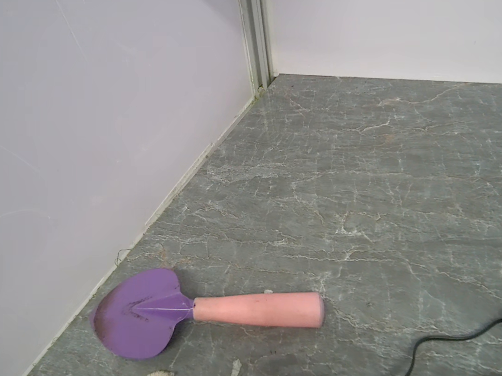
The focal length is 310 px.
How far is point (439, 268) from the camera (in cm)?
27.0
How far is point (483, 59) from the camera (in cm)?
45.0
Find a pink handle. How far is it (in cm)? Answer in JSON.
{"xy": [272, 309], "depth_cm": 24.2}
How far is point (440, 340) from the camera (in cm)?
23.2
